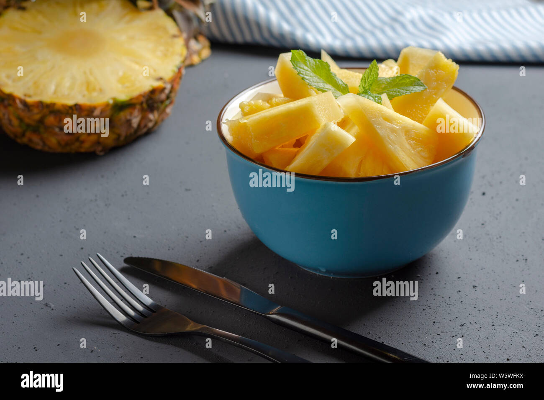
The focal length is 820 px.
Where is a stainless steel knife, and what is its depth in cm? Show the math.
Pixel: (270, 309)
Edge pixels: (129, 257), (427, 361)
Apparent size = sqrt((427 - 129)**2 + (361 - 257)**2) = 316 px
True size ~ 16.4 cm
Depth = focal length * true size / apparent size = 820 * 16.4 / 316 = 42.6 cm
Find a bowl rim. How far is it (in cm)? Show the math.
Pixel: (349, 179)
Edge pixels: (219, 136), (473, 149)
Apparent size = sqrt((473 - 219)**2 + (149 - 136)**2) = 254 px
True size ~ 13.1 cm
Depth = focal length * true size / apparent size = 820 * 13.1 / 254 = 42.3 cm
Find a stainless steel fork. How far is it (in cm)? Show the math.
Pixel: (163, 316)
Edge pixels: (74, 271), (307, 361)
Apparent size = sqrt((307 - 74)**2 + (361 - 271)**2) = 250 px
True size ~ 13.0 cm
Depth = focal length * true size / apparent size = 820 * 13.0 / 250 = 42.6 cm
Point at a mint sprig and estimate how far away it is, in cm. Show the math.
Pixel: (366, 85)
Edge pixels: (293, 67), (424, 89)
Apparent size = sqrt((424 - 293)**2 + (89 - 67)**2) = 133 px
True size ~ 7.1 cm
Depth = focal length * true size / apparent size = 820 * 7.1 / 133 = 43.8 cm
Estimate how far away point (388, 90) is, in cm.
43.2
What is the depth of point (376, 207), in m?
0.408
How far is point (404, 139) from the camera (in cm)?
40.9
